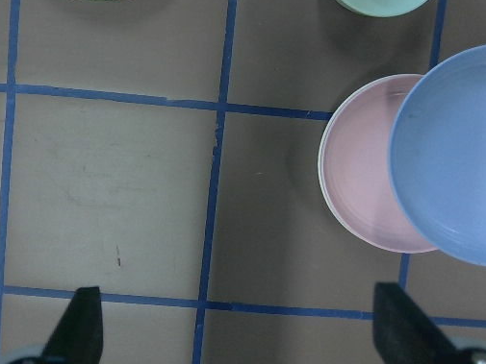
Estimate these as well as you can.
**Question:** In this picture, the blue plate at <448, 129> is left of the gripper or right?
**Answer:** right

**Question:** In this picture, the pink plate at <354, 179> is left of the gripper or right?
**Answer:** right

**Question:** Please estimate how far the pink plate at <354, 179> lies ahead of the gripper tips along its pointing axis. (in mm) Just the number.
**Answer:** 359

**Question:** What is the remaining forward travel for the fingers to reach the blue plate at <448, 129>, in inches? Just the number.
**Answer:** 11.6

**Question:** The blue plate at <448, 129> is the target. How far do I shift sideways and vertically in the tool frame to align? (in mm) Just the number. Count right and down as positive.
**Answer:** (235, -31)

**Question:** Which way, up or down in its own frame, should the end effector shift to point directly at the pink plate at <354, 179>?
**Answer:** down

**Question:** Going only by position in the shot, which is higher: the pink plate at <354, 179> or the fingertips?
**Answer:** the pink plate at <354, 179>

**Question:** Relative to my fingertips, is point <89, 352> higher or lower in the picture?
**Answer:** lower

